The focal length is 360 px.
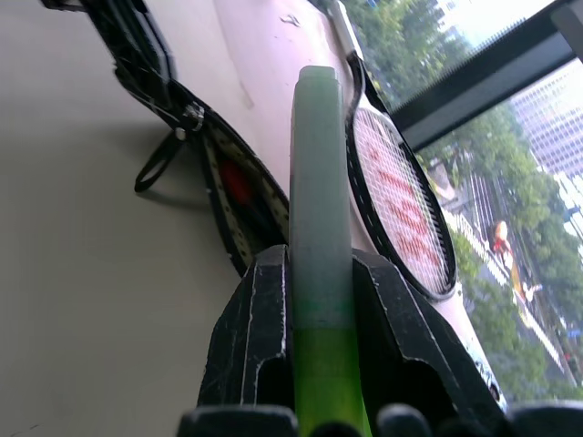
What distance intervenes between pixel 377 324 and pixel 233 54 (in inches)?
15.87

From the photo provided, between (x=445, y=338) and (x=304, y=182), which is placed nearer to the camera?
(x=445, y=338)

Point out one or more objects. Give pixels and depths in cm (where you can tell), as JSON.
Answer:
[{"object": "slim red marker", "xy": [234, 183]}, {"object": "short stubby highlighter", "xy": [320, 228], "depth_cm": 8.9}]

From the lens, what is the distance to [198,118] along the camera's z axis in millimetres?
215

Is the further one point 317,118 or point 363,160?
point 363,160

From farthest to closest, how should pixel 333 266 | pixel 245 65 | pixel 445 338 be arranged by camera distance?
pixel 245 65
pixel 333 266
pixel 445 338

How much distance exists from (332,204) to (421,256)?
40.4 centimetres

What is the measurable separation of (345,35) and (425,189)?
11.57 inches

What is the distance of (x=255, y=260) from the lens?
0.283 feet

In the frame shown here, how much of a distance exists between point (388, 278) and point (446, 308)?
43.0 centimetres

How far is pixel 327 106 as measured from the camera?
10.7cm

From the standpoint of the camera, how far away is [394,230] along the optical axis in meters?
0.444

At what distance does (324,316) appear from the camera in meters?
0.080

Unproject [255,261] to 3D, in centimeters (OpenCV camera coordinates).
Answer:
(-0.7, 1.0, 8.6)

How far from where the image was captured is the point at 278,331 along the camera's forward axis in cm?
6.1

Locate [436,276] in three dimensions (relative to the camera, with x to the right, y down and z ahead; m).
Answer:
(0.195, 0.076, 0.466)

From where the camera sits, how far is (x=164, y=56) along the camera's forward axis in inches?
7.86

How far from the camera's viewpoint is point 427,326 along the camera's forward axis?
63 millimetres
